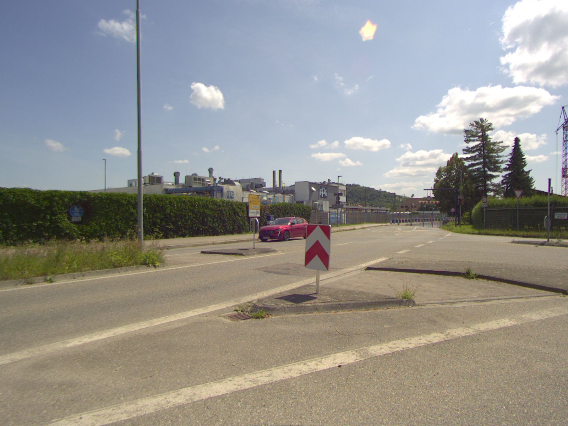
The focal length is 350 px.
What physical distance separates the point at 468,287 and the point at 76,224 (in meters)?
16.9

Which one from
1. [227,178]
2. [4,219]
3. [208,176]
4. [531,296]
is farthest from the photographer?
[227,178]

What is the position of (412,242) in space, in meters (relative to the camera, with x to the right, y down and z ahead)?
(6.18, 1.36, 16.70)

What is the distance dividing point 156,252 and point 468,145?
68.1 meters

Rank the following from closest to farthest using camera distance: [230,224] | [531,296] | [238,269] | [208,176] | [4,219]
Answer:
[531,296] < [238,269] < [4,219] < [230,224] < [208,176]

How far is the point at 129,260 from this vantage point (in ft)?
29.6

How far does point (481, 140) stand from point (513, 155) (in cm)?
635

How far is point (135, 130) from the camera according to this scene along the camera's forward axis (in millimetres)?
10004

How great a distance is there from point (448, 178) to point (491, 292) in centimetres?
6191

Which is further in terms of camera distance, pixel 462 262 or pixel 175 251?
pixel 175 251

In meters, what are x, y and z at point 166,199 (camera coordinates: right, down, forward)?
(-6.92, -0.75, 20.67)

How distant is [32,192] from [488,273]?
17373 millimetres

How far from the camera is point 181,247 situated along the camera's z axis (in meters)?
16.1

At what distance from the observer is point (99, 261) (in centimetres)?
869

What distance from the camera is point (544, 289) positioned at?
6.68 meters

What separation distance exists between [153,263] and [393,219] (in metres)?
69.7

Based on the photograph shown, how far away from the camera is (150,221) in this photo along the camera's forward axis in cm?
1999

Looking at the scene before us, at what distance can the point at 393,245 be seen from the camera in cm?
1533

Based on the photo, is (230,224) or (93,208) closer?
(93,208)

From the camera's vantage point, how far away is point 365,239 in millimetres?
19321

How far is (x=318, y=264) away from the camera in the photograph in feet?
19.9

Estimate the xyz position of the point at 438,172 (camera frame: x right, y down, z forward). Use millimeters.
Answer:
(28828, -7209, 64842)

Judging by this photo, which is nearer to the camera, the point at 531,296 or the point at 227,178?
the point at 531,296
